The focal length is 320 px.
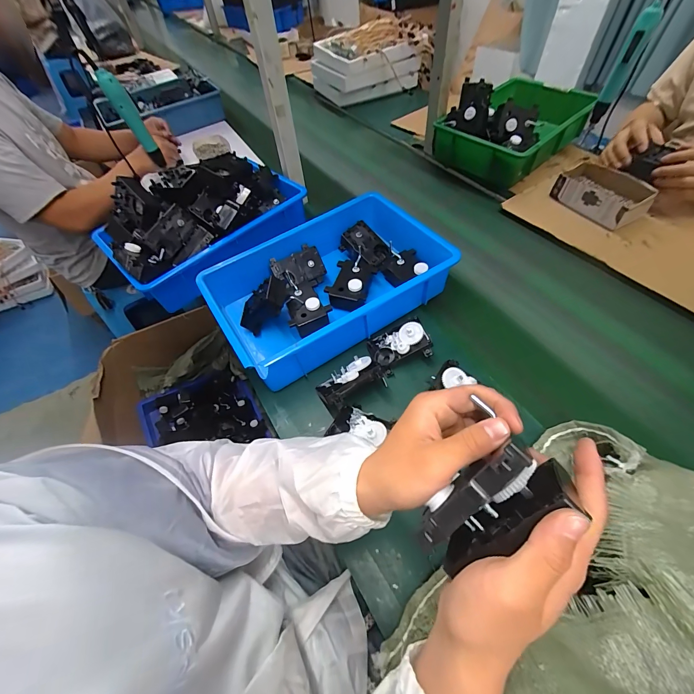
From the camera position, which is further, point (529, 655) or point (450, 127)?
point (450, 127)

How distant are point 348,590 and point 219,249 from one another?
0.638m

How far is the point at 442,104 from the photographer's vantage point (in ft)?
2.744

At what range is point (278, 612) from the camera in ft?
1.124

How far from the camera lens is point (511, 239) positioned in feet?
2.326

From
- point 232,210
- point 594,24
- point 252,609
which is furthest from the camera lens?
point 594,24

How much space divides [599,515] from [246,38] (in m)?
2.360

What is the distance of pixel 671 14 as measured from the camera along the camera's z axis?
149.6cm

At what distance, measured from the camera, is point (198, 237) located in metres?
0.660

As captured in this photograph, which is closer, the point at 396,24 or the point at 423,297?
the point at 423,297

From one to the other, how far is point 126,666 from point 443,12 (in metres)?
1.126

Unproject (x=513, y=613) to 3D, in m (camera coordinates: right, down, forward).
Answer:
(0.092, 0.147, 0.179)

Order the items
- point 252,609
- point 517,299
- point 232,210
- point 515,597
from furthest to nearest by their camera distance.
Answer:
point 232,210
point 517,299
point 252,609
point 515,597

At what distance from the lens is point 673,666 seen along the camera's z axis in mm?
256

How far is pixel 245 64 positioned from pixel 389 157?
1.336 metres

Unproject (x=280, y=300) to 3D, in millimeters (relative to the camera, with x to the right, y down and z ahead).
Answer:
(-118, -82, 569)

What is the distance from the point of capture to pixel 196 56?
209.9 cm

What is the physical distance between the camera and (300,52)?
155.8 centimetres

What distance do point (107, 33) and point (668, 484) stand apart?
2.744m

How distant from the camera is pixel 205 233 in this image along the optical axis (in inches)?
26.00

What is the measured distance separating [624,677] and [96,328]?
220.5 centimetres

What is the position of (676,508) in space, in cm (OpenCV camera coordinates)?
(35.5, 17.4, 34.8)

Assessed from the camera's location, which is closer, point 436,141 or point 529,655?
point 529,655
